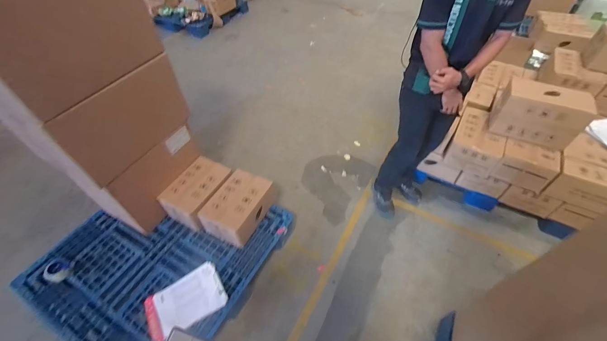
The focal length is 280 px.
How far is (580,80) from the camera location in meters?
1.549

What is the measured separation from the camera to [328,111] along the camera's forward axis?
240.1cm

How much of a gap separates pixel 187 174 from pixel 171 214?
0.231m

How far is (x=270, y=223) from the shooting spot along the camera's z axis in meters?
1.569

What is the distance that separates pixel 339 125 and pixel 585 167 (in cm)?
145.8

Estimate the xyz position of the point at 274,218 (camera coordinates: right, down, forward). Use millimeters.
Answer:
(-166, 274, 1584)

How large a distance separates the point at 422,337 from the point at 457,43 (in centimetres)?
130.3

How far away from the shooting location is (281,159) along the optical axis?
2.066 metres

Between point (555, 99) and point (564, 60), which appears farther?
point (564, 60)

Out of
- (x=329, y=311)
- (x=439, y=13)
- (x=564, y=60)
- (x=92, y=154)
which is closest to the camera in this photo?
(x=439, y=13)

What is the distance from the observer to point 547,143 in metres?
1.412

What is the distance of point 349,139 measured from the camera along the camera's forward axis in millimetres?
2164

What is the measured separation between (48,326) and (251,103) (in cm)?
177.6

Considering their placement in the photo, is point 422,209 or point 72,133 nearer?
point 72,133

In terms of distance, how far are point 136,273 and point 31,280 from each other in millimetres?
456

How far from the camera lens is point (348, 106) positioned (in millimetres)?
2434

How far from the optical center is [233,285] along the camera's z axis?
1.348 meters

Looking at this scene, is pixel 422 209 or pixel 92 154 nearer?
pixel 92 154

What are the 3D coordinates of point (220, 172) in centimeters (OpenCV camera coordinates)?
(-48.8, 1.2, 164.8)

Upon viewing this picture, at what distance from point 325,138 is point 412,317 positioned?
1.310m

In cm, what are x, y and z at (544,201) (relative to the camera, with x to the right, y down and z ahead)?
(129.0, 16.8, 149.3)

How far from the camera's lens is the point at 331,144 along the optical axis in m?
2.135

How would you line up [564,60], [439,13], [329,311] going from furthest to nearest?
[564,60] → [329,311] → [439,13]
